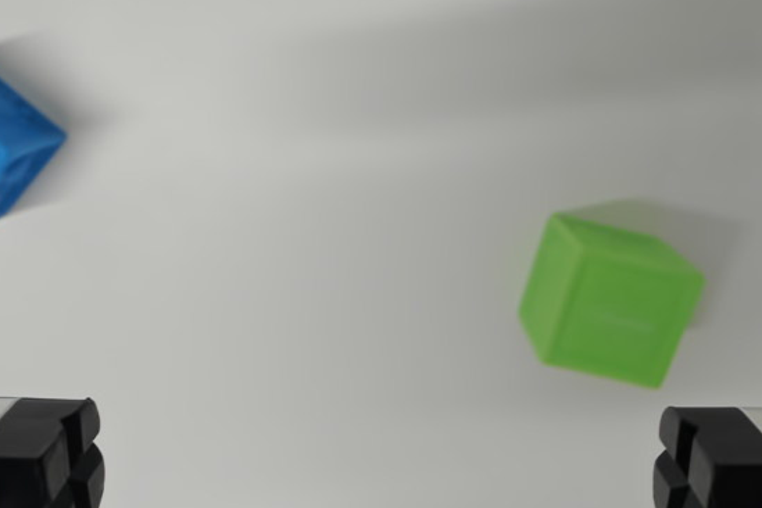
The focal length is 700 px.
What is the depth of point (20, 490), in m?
0.094
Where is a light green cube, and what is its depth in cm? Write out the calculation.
Location: (610, 300)
Edge pixels: (527, 282), (689, 321)
Size in the image = √((689 - 527)² + (321 - 282)²) = 167 px
True size ≈ 7.4 cm
Distance from the camera = focal length × true size / size in the image = 700 × 7.4 / 167 = 31.0 cm
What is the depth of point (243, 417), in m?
0.367
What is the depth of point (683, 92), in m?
0.323
